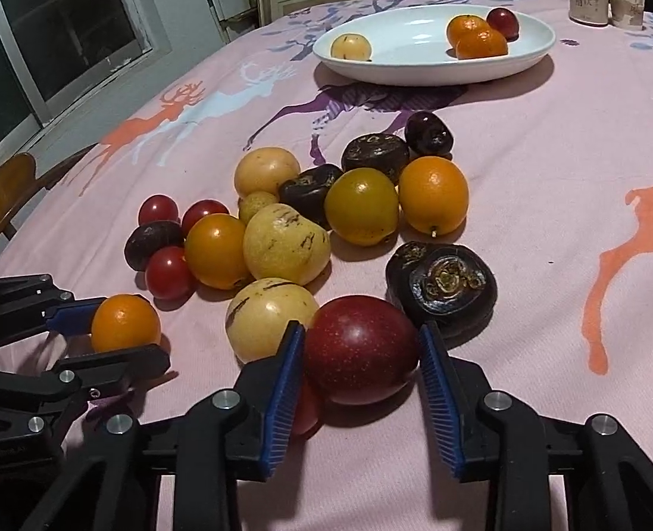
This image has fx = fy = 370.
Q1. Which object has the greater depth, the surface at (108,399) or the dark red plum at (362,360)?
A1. The surface at (108,399).

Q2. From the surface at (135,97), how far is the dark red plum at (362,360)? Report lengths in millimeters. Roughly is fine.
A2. 1507 mm.

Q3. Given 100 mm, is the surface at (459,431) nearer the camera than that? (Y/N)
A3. Y.

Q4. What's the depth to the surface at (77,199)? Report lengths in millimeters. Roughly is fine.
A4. 324 mm.

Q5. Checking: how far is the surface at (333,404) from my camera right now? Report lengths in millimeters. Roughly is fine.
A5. 135 mm.

